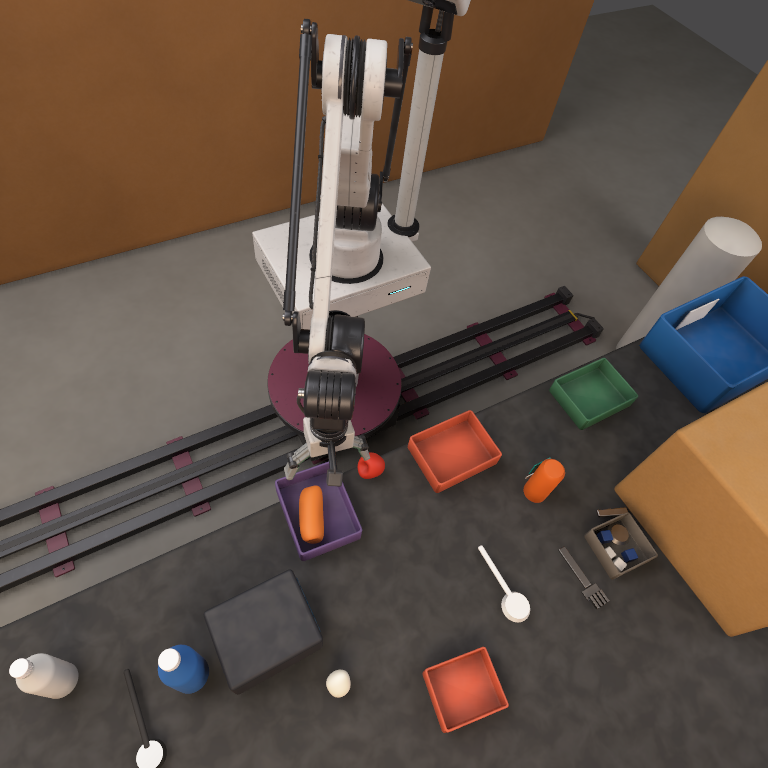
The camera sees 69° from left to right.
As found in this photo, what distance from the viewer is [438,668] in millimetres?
1109

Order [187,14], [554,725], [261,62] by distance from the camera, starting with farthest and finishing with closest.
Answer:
[261,62] > [187,14] > [554,725]

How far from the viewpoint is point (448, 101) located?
2803mm

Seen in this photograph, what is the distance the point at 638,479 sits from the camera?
126.9 centimetres

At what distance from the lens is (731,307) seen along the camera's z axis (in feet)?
5.528

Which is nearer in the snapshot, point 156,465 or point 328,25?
point 156,465

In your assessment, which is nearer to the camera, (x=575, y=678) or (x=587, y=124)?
(x=575, y=678)

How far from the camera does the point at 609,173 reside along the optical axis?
10.758ft

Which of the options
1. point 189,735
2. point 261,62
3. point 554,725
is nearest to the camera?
point 189,735

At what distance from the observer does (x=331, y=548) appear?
1.204 metres

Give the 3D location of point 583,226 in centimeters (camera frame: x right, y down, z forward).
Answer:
(106.1, -83.8, 299.2)

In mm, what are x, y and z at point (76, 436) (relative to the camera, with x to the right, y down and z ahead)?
(-1123, 192, 2055)

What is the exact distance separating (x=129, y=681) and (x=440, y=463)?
770 millimetres

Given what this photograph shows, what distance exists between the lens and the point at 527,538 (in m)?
1.278

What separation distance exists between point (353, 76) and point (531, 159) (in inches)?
108.45

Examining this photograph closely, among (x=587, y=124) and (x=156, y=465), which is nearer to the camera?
(x=156, y=465)

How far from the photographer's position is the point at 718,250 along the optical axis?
1.917m

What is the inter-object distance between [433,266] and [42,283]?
68.57 inches

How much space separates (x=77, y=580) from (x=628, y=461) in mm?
1687

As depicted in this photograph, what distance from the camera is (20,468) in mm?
1969

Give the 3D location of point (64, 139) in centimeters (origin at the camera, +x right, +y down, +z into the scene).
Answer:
(-117.4, -89.9, 206.8)

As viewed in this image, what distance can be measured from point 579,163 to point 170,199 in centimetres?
229.8

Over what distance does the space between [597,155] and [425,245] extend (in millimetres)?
1394
